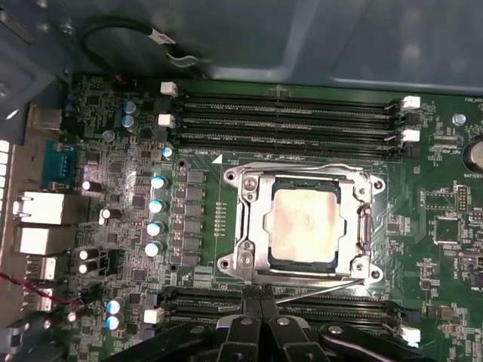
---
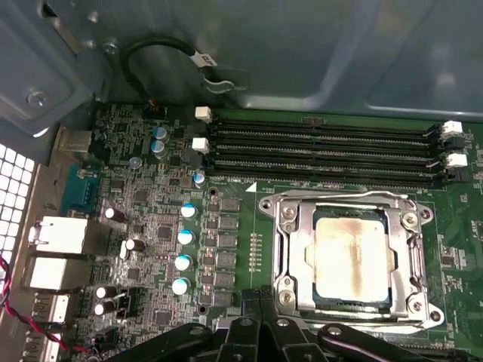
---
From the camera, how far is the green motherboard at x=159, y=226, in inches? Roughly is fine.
7 in
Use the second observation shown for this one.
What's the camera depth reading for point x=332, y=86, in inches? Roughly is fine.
7 in
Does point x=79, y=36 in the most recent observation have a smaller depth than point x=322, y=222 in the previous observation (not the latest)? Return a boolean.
true
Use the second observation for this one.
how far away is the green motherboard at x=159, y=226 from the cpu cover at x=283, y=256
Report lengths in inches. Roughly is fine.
3 in
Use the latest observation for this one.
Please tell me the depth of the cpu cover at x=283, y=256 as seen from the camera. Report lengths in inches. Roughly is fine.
6 in
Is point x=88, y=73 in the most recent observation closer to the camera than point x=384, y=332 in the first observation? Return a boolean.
true
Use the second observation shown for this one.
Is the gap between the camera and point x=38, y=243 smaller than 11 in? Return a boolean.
true
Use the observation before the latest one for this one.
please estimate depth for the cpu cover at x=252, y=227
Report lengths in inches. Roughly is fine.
7 in
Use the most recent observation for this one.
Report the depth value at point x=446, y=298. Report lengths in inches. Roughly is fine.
6 in
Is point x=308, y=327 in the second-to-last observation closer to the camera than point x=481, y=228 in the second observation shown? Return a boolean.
true
